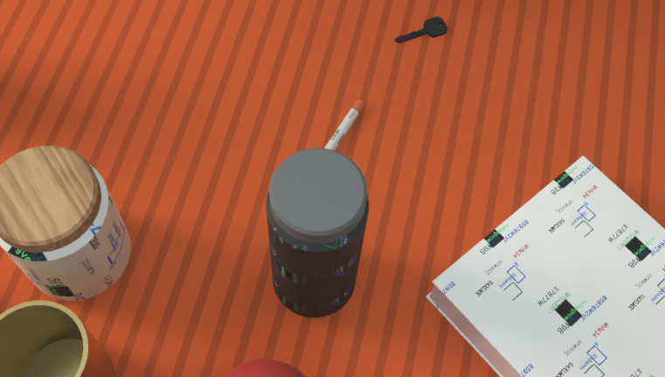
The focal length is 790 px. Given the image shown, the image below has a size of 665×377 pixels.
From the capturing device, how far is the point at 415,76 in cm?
67.5

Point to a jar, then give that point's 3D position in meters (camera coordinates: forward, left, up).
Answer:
[316,230], at (0.442, 0.009, -0.023)

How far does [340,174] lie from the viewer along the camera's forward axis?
1.504 ft

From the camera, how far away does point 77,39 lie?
0.680 meters

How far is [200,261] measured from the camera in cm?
59.3

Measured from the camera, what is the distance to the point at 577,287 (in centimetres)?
55.9

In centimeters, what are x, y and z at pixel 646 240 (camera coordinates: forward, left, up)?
(57.8, -22.8, -3.8)

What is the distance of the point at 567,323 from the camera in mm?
547

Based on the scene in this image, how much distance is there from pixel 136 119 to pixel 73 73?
7.3cm

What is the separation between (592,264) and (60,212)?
0.367 m

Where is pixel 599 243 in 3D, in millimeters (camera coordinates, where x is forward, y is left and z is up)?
(575, -193, -40)

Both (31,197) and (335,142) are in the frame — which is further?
(335,142)

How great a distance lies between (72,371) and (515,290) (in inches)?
12.37

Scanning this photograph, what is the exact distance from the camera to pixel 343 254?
47.4 centimetres

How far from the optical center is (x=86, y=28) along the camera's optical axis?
68.6 cm

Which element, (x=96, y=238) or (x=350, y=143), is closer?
(x=96, y=238)

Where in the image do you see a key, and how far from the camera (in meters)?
(428, 29), 0.694 meters

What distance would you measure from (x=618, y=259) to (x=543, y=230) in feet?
0.182
